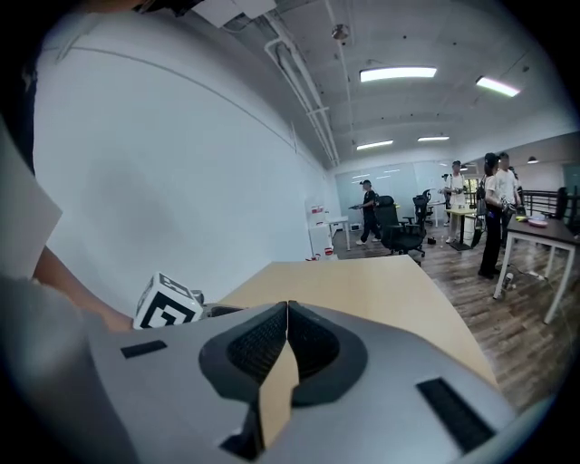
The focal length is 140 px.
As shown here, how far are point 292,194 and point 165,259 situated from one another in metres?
1.44

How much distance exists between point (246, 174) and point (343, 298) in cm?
96.1

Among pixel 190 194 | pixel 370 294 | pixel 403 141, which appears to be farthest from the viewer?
pixel 403 141

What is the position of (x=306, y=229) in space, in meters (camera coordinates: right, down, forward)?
(0.241, -0.053, 1.988)

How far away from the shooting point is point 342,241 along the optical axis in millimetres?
3771

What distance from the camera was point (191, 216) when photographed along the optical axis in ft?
1.79

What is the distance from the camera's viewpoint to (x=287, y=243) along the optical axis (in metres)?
1.39

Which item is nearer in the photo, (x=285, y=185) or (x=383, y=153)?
(x=285, y=185)

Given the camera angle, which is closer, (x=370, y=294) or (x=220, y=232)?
(x=370, y=294)

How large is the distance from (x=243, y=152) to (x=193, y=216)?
24.72 inches

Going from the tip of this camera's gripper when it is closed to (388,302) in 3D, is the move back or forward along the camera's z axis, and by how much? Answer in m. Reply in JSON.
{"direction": "forward", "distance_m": 0.292}

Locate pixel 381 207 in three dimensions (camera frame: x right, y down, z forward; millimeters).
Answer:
(1426, -400, 1903)

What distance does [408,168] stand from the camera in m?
3.65

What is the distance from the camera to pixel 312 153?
3.06 meters

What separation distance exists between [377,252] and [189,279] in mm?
3024

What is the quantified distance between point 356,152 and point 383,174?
4.049 ft

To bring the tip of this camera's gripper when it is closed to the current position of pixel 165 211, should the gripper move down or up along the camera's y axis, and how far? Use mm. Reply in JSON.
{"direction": "up", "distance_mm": 141}

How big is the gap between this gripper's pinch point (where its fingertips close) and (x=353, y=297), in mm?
496

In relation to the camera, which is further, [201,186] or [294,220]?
[294,220]

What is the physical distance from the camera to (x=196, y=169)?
0.57m

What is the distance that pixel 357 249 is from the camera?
9.591 ft

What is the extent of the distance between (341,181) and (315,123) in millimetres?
3061

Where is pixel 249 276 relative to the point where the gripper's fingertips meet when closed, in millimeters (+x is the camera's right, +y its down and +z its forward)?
(-257, 230, 740)

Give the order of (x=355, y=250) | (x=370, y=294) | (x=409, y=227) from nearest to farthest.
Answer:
(x=370, y=294), (x=409, y=227), (x=355, y=250)

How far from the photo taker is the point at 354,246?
124.80 inches

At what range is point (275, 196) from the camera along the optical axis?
126.3 centimetres

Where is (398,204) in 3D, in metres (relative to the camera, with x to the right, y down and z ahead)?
(3.838, -1.034, 4.074)
